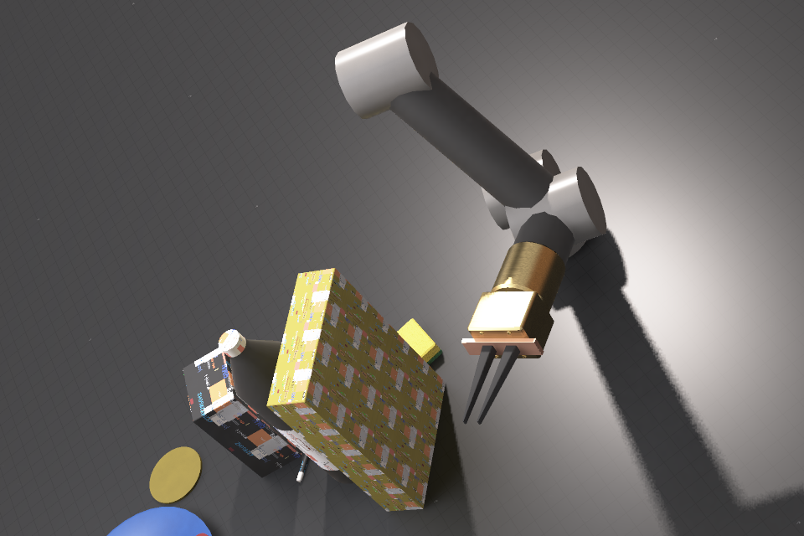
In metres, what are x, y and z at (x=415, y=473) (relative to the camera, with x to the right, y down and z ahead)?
(0.018, 0.264, 2.127)

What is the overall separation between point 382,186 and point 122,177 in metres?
0.55

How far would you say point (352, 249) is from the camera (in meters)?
2.46

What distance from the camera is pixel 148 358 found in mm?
2546

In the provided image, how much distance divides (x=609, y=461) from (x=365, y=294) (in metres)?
0.51

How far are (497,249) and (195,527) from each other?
567mm

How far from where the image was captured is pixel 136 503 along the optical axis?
239.0 centimetres

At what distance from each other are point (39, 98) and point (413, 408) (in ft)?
4.14

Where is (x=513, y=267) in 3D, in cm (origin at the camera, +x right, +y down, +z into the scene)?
(12.1, 0.0, 179.7)

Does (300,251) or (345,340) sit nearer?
(345,340)

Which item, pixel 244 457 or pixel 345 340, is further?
pixel 244 457

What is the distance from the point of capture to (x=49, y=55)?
3.14 metres

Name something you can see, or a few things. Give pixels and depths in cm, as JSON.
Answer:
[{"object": "coaster", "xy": [175, 475], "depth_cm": 237.7}]

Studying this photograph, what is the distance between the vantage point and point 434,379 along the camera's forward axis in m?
2.20

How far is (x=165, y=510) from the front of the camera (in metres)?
2.33

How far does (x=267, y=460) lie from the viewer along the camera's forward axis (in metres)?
2.27

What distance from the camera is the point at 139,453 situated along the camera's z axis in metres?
2.44

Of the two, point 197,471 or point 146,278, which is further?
point 146,278
